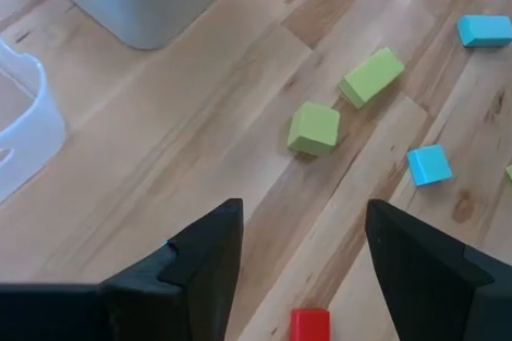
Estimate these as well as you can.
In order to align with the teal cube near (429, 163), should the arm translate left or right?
Right.
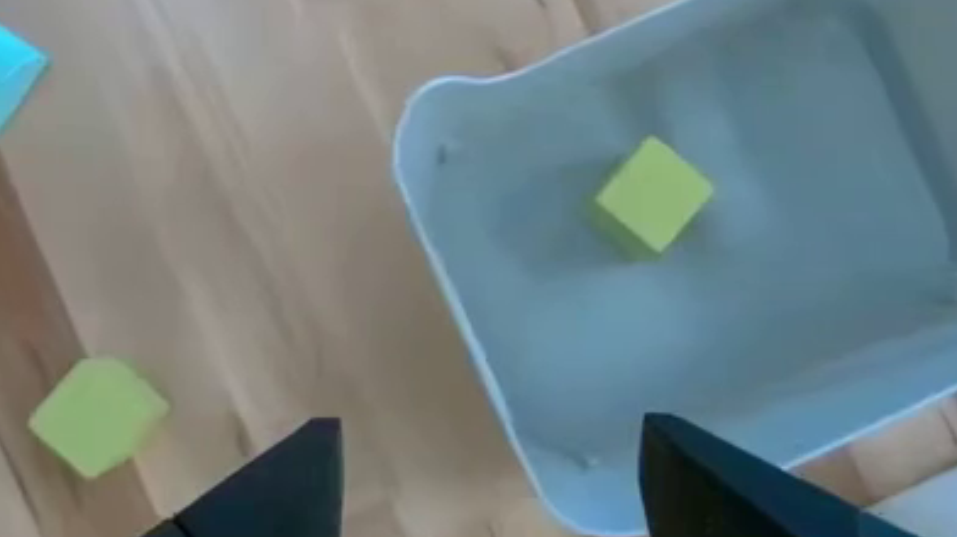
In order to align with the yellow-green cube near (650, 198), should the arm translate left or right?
Right.
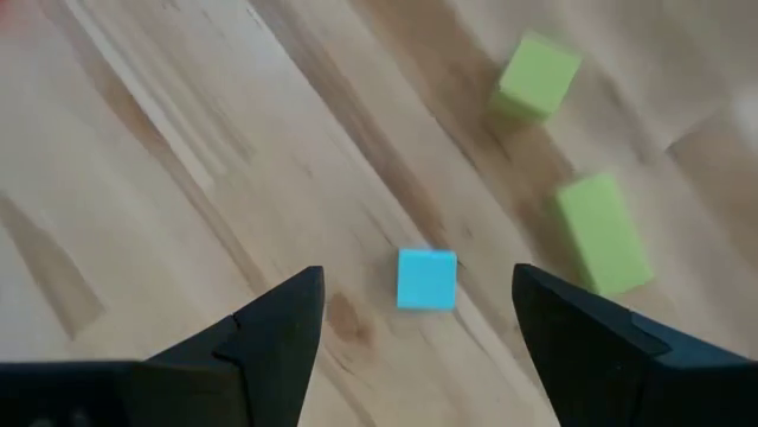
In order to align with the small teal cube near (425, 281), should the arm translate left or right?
Right.
